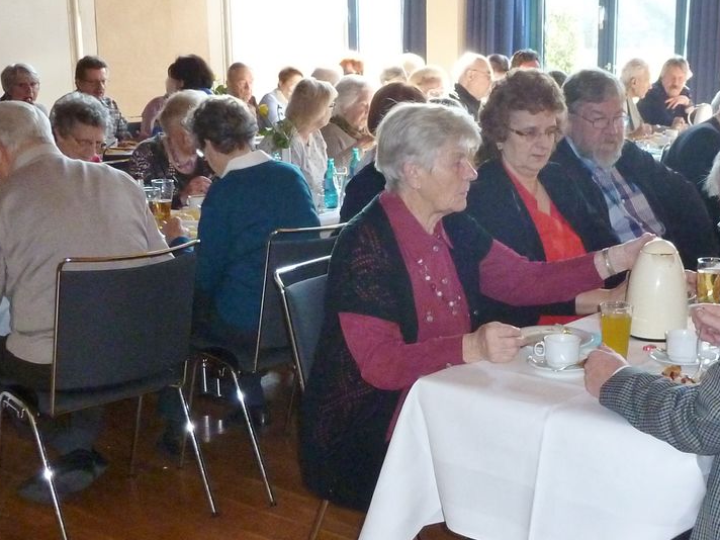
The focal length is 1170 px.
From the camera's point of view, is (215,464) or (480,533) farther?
(215,464)

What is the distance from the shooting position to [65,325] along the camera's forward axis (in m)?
3.19

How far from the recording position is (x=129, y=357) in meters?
3.34

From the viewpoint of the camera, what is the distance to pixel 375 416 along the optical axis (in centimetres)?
265

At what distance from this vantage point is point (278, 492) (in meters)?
3.84

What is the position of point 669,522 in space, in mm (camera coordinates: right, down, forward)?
(560, 456, 2063)

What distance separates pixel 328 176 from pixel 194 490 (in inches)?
77.7

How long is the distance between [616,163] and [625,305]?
1735 mm

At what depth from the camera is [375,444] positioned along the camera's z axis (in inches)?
104

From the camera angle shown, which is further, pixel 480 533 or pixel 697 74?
pixel 697 74

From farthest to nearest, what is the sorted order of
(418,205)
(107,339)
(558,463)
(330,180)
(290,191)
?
(330,180) → (290,191) → (107,339) → (418,205) → (558,463)

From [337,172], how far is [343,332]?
3.59m

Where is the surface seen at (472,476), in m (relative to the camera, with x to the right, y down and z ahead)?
(0.23, 0.41, 2.31)

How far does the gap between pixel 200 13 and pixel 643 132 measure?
188 inches

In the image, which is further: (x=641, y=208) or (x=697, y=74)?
(x=697, y=74)

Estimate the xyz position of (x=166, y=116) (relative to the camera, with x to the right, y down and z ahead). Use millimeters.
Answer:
(-899, -716, 5627)

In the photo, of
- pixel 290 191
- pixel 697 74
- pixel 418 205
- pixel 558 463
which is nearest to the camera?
pixel 558 463

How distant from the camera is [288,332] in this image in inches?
112

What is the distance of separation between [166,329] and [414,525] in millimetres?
1190

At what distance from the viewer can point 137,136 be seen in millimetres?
8451

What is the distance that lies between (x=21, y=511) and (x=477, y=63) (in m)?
5.44

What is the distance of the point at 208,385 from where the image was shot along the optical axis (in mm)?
4809

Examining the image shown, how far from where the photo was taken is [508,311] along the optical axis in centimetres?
334
